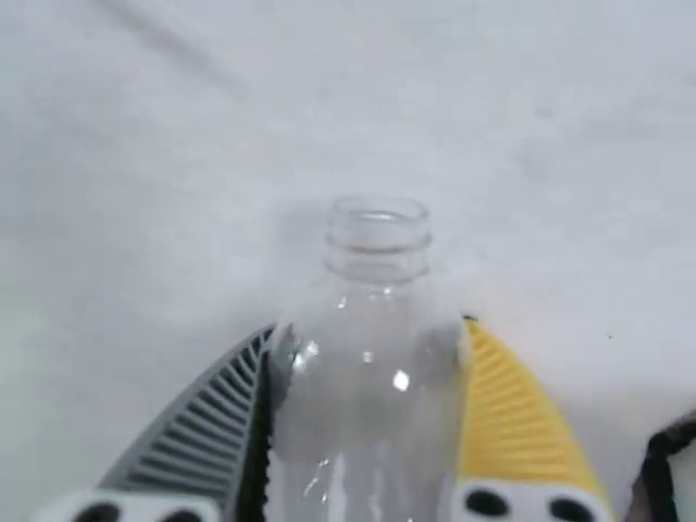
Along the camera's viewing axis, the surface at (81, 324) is 14 centimeters out.
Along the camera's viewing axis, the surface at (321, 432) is 11 centimeters out.
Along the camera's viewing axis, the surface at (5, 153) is 12 centimeters out.
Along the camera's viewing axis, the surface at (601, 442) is 13 centimeters out.
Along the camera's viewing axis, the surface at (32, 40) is 11 centimeters out.
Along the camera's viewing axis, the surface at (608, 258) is 11 centimeters out.
